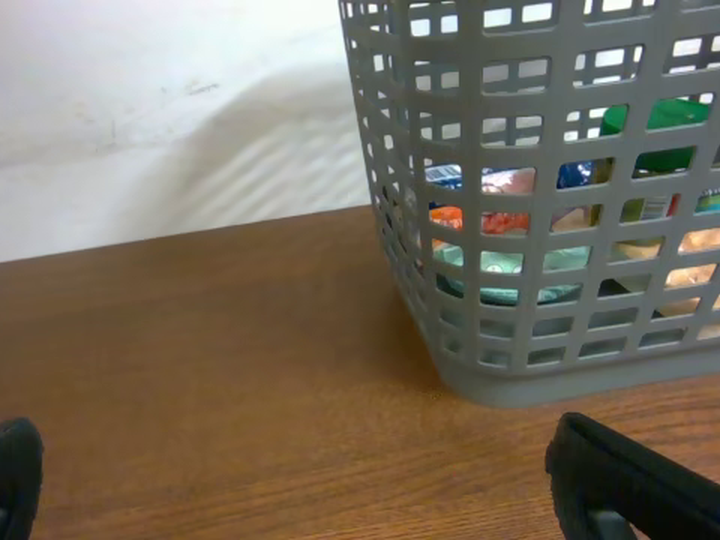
Input: The gripper must shift which way to line up with the basket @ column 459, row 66, left or right?
A: left B: right
Output: B: right
Input: For the hand to aim right at the basket, up or down according to its camera?
A: down B: up
Output: B: up
Input: How much distance separates the camera from the basket?
A: 196mm B: 70mm C: 117mm D: 42mm
Output: A: 196mm
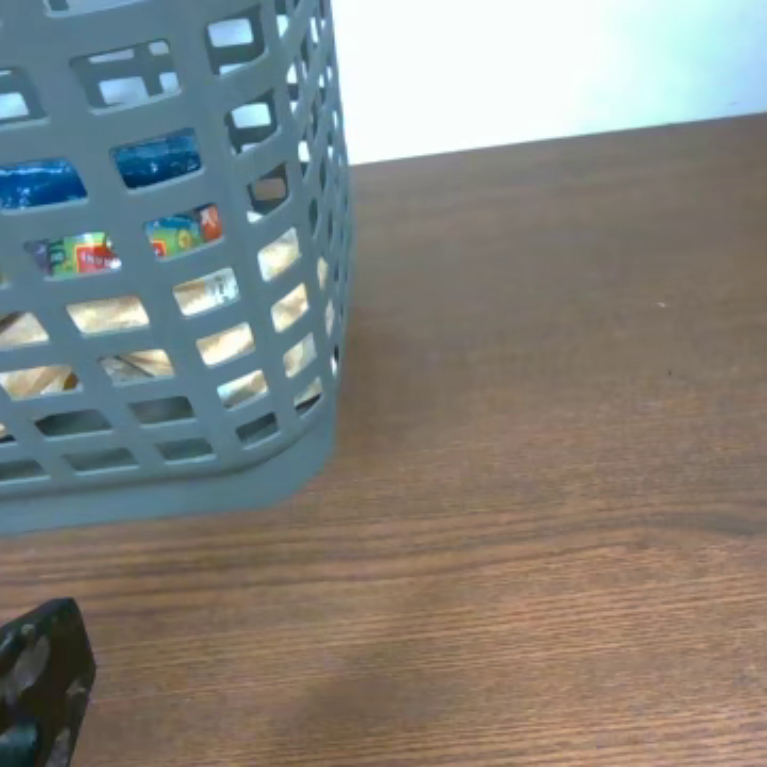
Input: The gripper must shift which way to line up with the basket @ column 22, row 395, left or right?
A: left B: right
Output: A: left
Input: How much distance separates the camera from the basket?
A: 266mm B: 130mm
Output: A: 266mm
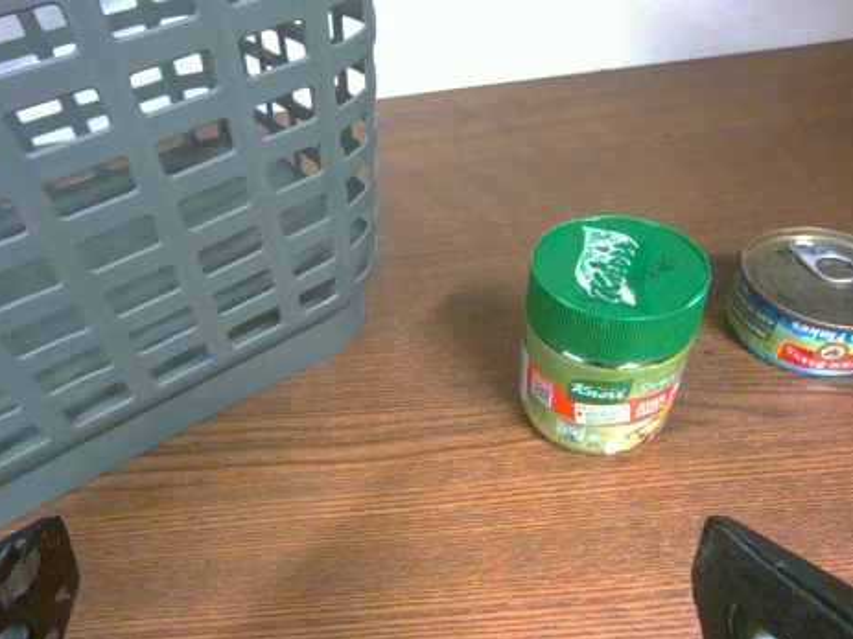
Input: The gripper must shift which way to line up with the basket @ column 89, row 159, left or right?
A: right B: left
Output: B: left
Input: How much distance separates the camera from the jar?
A: 438mm B: 218mm
Output: B: 218mm
